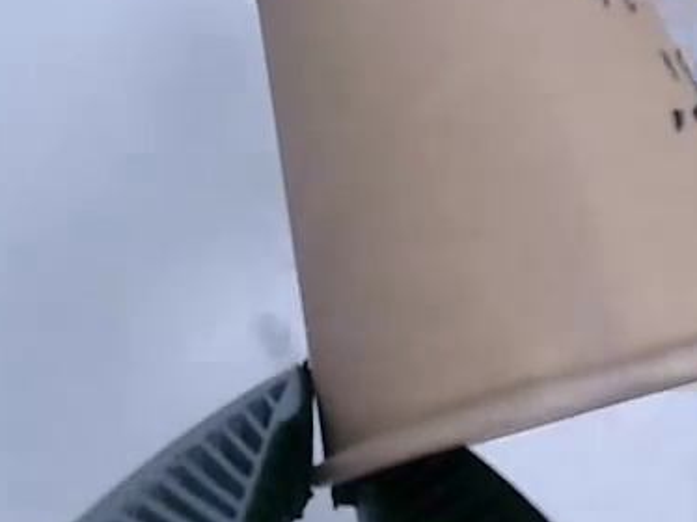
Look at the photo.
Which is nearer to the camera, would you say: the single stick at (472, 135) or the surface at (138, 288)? Not visible
Compute the depth of the brown paper cup at (515, 131) in camera coordinates. Approx. 10.3 cm
